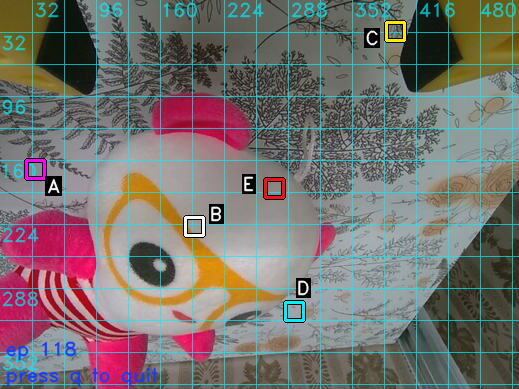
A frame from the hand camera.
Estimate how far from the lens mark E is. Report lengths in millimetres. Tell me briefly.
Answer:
Maybe 136 mm.
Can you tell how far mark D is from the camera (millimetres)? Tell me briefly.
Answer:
Estimated at 318 mm.
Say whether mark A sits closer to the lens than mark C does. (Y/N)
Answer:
N
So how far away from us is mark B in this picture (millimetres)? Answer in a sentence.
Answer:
I'd estimate 122 mm.
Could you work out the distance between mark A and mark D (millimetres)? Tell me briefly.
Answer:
~252 mm
